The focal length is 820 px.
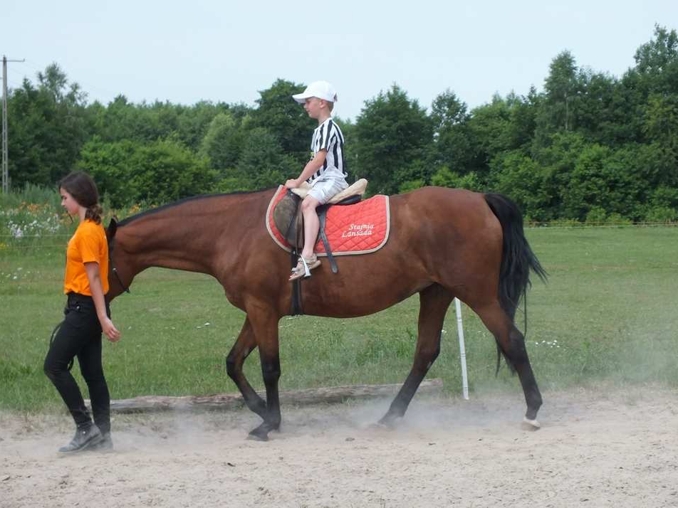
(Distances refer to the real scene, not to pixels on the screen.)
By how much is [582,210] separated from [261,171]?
19.1m

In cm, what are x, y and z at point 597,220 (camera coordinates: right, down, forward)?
(1184, -152, 3764)

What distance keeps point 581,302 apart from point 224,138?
5491 cm

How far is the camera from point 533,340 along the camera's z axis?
1058 centimetres

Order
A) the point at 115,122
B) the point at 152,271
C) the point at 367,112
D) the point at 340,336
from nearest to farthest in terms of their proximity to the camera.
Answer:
the point at 340,336, the point at 152,271, the point at 367,112, the point at 115,122

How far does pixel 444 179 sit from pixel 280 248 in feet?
121

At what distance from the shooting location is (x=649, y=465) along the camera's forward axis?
5148 mm

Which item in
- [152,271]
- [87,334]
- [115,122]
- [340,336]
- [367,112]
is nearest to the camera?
[87,334]

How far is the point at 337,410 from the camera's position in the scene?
732 cm

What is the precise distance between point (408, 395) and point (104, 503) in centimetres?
299

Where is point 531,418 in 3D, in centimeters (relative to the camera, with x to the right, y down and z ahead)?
(152, 130, 648)

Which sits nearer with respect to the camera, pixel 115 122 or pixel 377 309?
pixel 377 309

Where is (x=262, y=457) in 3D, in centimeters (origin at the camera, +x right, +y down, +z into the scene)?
(-53, 142, 571)

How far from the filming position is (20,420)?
683 centimetres

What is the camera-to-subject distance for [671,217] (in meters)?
37.4

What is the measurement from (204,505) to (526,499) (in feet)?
5.98

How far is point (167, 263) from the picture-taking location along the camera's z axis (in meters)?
6.74

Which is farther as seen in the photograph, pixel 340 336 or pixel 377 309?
pixel 340 336

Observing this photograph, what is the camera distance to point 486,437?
6.20 meters

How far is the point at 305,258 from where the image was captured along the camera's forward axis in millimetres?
6394

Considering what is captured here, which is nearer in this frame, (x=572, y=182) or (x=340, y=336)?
(x=340, y=336)

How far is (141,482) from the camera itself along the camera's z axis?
5058 millimetres

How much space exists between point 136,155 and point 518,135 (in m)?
23.7
